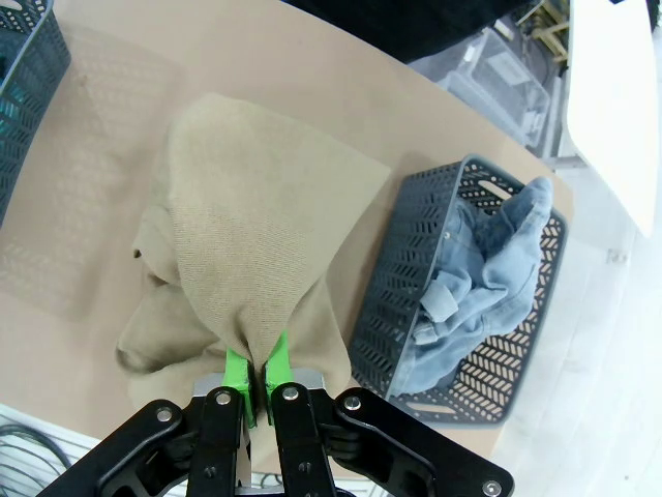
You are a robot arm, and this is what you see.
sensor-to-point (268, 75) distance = 40.4 centimetres
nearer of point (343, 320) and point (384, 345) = point (384, 345)
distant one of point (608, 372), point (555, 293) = point (555, 293)
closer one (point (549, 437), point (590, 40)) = point (590, 40)
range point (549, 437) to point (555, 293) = 70.1 centimetres
